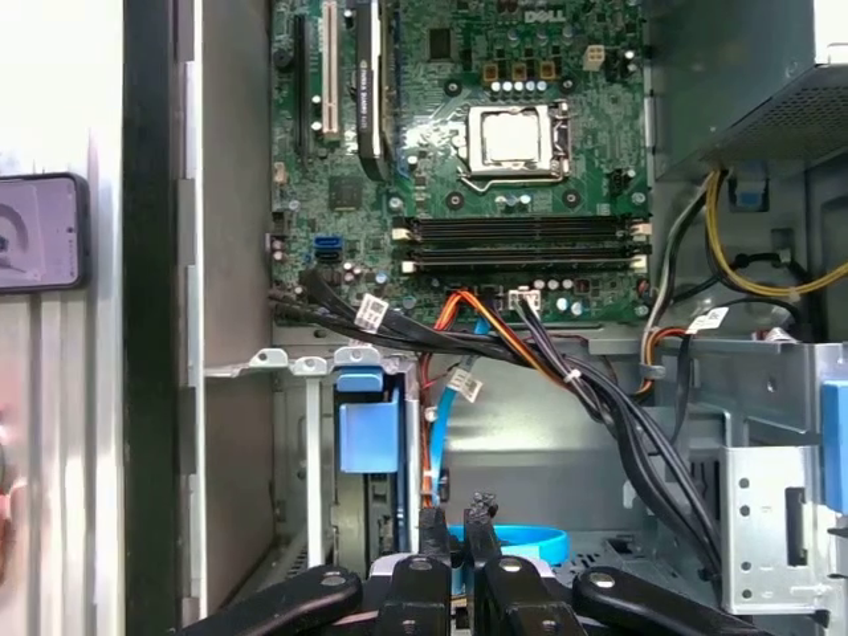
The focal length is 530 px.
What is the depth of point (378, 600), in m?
0.107
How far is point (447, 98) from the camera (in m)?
0.342
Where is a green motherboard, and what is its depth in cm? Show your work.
Location: (460, 138)
Endpoints: (274, 161), (645, 161)
Span in the image = 645 − 274 = 371 px
Real span ≈ 24.2 cm
Depth = focal length × real span / span in the image = 530 × 24.2 / 371 = 34.6 cm
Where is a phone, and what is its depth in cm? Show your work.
Location: (45, 255)
Endpoints: (45, 174), (45, 290)
Span in the image = 290 − 174 = 116 px
Real span ≈ 7.9 cm
Depth = focal length × real span / span in the image = 530 × 7.9 / 116 = 36.1 cm
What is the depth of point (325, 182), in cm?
34.2
